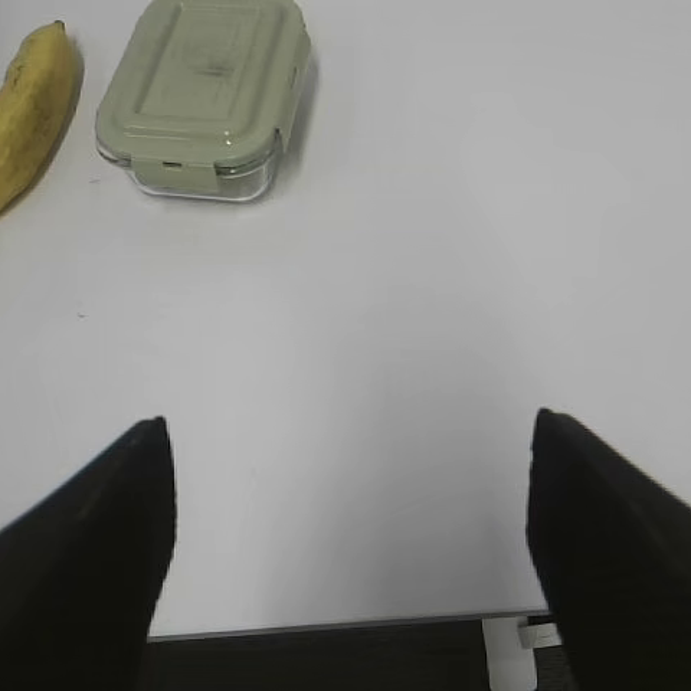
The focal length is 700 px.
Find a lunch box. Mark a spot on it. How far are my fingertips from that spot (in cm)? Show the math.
Where the fingertips would meet: pixel (350, 467), depth ≈ 12.1 cm
Lunch box: pixel (205, 94), depth ≈ 39.1 cm
Ahead = object depth - fingertip depth = 39.1 - 12.1 = 27.0 cm
Right of the fingertips ≈ -8.3 cm
Down from the fingertips ≈ -14.9 cm
Distance = √(ahead² + right² + down²) = √(27.0² + (-8.3)² + (-14.9)²) = 31.9 cm
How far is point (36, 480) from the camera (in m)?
0.342
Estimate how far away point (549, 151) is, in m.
0.438
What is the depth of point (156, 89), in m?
0.394
